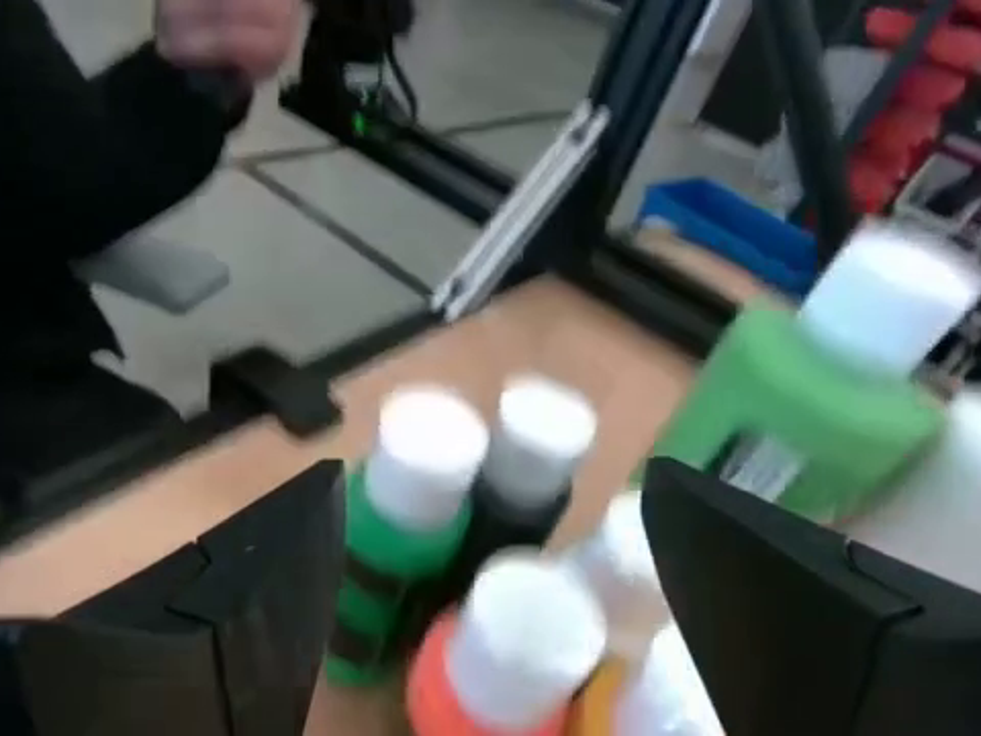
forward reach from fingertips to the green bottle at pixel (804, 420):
38 mm
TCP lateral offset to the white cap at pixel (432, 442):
Left: 10 mm
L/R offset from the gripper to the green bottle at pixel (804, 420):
Right: 73 mm
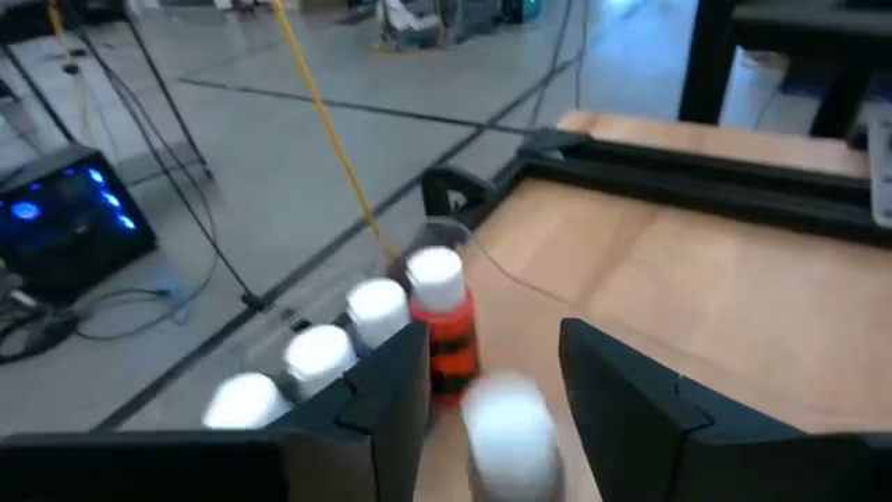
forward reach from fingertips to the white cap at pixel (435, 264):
99 mm
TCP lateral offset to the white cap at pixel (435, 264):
Left: 17 mm
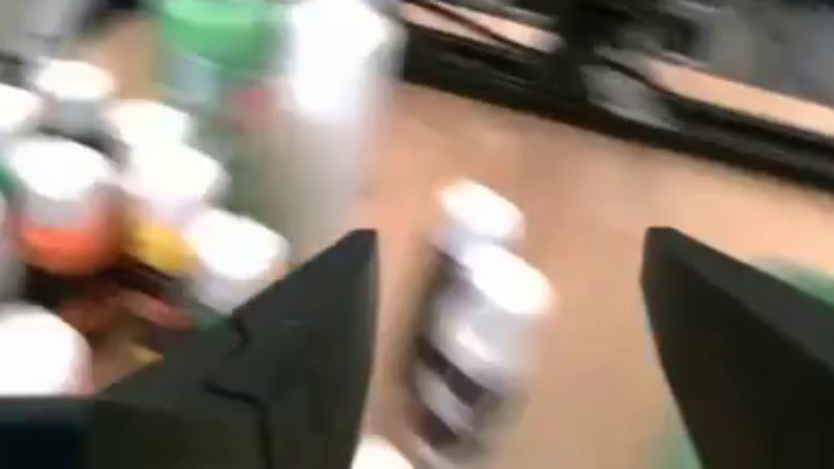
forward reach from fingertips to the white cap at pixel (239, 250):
110 mm
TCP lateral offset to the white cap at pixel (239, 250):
Left: 79 mm
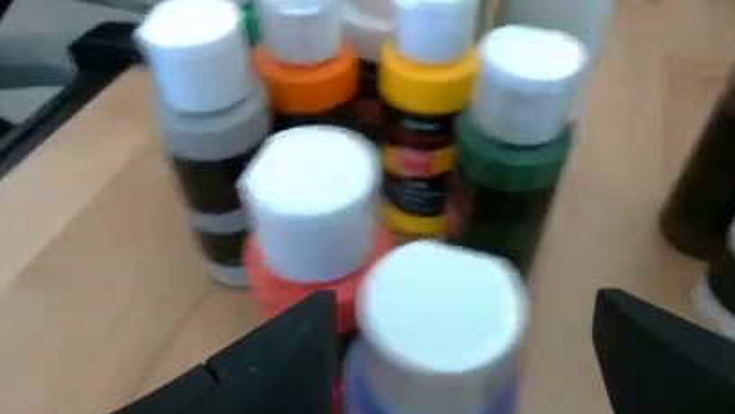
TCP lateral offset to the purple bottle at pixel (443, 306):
Left: 5 mm
